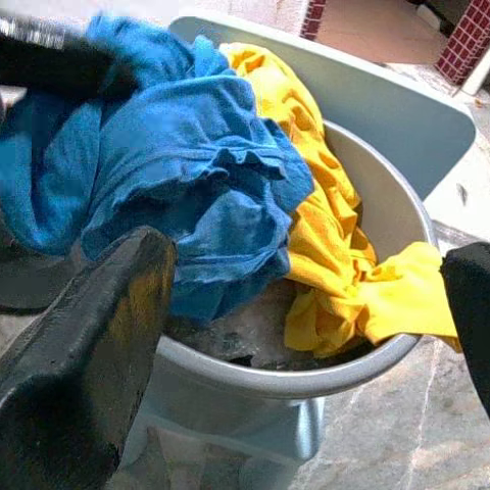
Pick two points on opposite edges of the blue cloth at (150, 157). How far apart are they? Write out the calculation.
Real span ~ 18.4 cm
Endpoints: (24, 99), (289, 222)
Span in the image = sqrt((289 - 24)**2 + (222 - 99)**2) = 292 px
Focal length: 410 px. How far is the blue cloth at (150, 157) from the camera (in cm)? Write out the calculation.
Depth = focal length * real span / span in the image = 410 * 18.4 / 292 = 25.8 cm
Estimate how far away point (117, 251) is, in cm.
8.2
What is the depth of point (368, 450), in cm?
86.8
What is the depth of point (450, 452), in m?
0.908
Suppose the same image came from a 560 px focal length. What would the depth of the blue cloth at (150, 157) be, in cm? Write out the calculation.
Depth = focal length * real span / span in the image = 560 * 18.4 / 292 = 35.3 cm
